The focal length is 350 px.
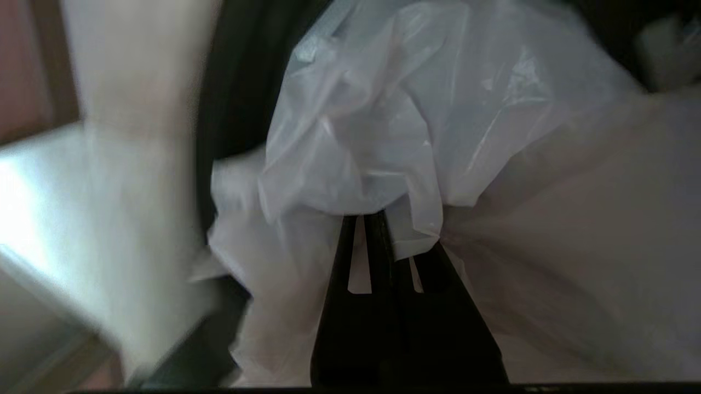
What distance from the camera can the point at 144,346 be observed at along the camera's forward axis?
0.849 m

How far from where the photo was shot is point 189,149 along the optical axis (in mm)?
485

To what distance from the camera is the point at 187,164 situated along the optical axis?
50.2 centimetres

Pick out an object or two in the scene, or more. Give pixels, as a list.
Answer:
- new bag (384, 137)

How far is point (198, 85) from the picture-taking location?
0.425 meters

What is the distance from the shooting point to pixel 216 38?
37.4 centimetres

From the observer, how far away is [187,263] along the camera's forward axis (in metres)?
0.625

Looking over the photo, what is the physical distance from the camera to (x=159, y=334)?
0.798m

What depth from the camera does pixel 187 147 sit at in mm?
485
